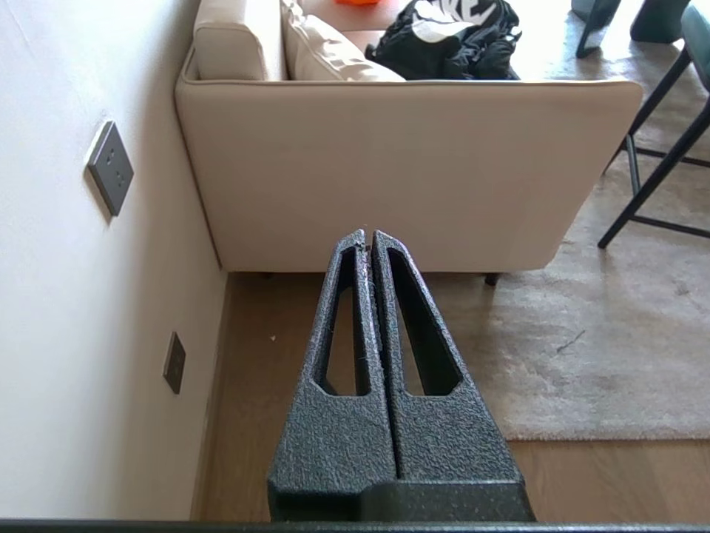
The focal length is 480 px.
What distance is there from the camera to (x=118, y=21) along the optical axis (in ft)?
1.944

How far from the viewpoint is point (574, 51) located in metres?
2.251

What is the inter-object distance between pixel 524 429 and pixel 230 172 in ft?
2.885

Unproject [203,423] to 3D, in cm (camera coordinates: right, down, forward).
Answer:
(-33.2, 34.1, 102.2)

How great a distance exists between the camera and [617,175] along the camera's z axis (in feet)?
5.604

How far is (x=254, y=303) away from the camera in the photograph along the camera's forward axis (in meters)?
1.320

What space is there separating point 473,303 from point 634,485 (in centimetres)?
54.6

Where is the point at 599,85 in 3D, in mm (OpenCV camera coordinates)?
(416, -309, 850)

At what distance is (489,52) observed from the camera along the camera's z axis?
1.224 metres

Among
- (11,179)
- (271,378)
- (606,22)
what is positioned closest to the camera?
(11,179)

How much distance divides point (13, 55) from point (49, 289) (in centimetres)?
20.3

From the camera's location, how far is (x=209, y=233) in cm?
109.2

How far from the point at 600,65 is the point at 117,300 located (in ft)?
7.576

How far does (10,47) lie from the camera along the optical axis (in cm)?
37.9

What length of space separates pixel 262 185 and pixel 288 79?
0.270 meters

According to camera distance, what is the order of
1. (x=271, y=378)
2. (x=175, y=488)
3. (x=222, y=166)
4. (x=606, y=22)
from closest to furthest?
(x=175, y=488), (x=222, y=166), (x=271, y=378), (x=606, y=22)

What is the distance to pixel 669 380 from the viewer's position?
1239 millimetres

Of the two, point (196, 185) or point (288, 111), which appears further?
point (196, 185)

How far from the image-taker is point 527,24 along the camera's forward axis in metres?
2.389

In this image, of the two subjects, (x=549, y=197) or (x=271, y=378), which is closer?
(x=549, y=197)

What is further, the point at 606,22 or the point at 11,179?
the point at 606,22

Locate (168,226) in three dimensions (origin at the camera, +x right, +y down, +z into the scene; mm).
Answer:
(-314, -66, 790)

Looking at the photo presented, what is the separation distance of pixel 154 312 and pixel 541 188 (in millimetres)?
789
